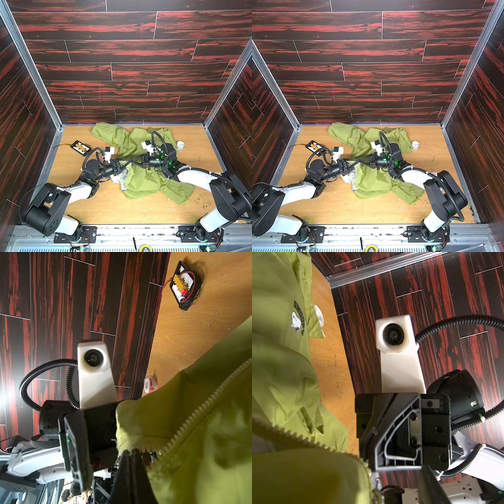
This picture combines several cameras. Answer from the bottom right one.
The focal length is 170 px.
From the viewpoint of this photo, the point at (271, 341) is 240 mm away.
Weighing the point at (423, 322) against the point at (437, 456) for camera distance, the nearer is the point at (437, 456).
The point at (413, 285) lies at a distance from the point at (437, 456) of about 714 mm.
